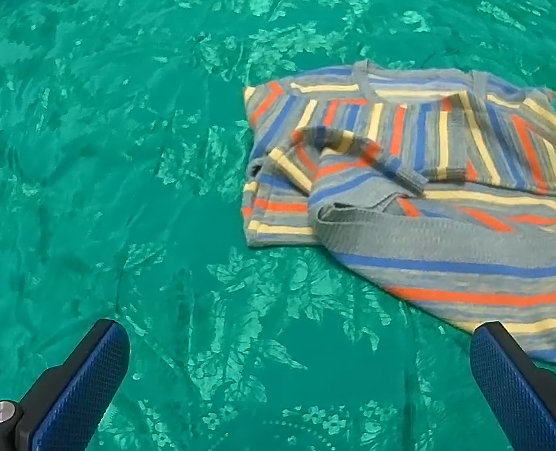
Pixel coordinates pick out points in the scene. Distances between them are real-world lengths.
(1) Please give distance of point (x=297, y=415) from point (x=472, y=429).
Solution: 0.128 metres
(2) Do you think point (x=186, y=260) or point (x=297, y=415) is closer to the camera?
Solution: point (x=297, y=415)
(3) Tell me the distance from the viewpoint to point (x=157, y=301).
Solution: 0.320 metres
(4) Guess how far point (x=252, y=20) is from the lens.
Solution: 0.572 metres
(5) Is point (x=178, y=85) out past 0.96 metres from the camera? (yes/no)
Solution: no
